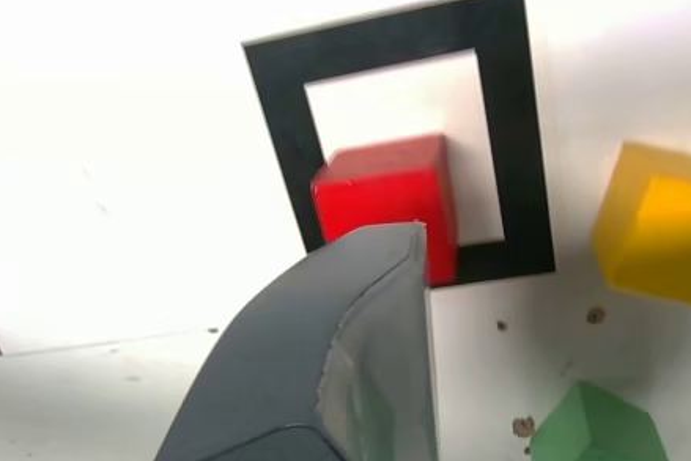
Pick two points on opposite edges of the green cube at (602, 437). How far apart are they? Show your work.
Physical size ≈ 5.2 cm
Edges: (543, 421), (665, 454)
Size in the image = √((665 − 543)² + (454 − 421)²) = 126 px
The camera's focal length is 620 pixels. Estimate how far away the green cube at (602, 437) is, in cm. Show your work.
Distance = focal length × physical size / size in the image = 620 × 5.2 / 126 = 25.6 cm
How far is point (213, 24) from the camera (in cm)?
21.2
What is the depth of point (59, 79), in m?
0.225
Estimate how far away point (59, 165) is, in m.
0.241
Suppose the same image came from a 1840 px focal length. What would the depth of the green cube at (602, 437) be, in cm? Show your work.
Distance = focal length × physical size / size in the image = 1840 × 5.2 / 126 = 75.9 cm
